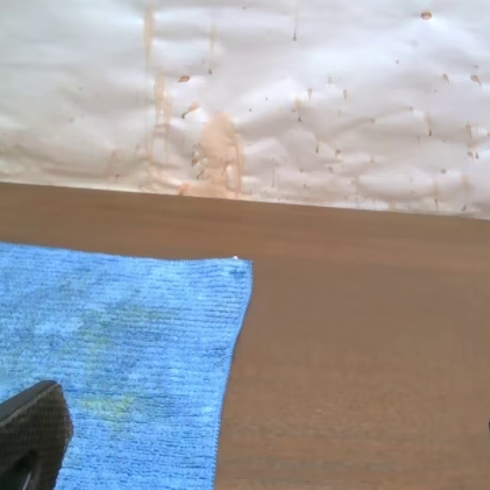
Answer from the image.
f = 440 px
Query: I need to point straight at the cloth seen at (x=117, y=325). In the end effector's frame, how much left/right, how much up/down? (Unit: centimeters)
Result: It's 14.5 cm to the left and 15.3 cm down in the gripper's frame.
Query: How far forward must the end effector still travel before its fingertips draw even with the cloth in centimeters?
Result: Approximately 22.5 cm.
